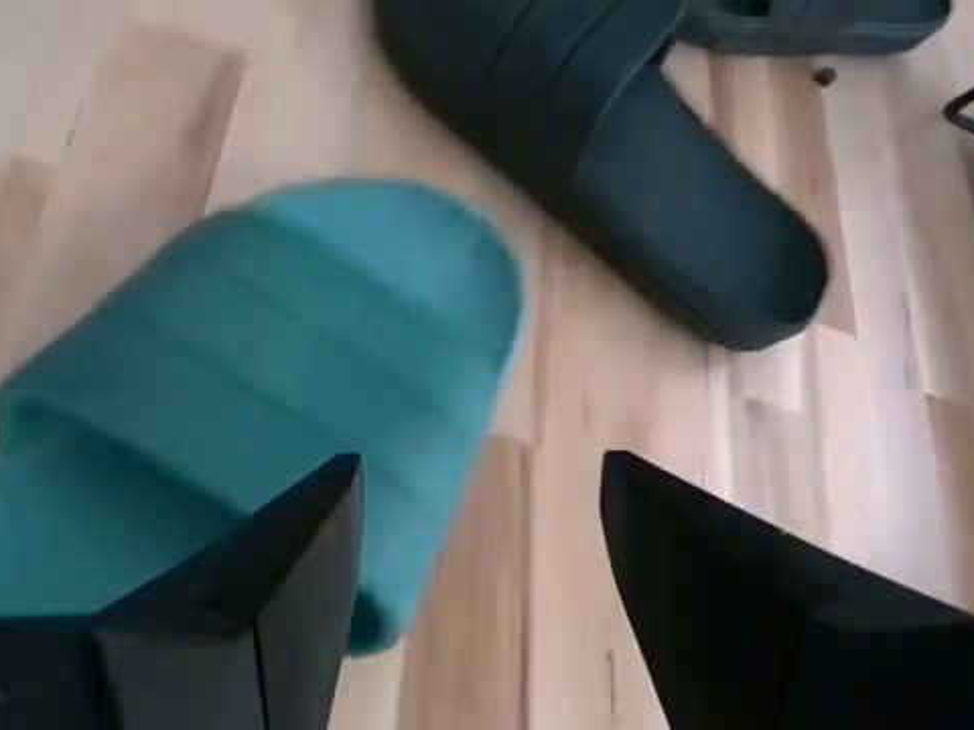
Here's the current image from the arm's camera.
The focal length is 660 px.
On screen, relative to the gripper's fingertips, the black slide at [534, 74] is higher.
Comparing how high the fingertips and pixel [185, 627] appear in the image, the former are higher.
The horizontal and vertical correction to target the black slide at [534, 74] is 2.8 cm to the right and 7.2 cm up.
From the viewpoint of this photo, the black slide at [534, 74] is 23.6 cm away.
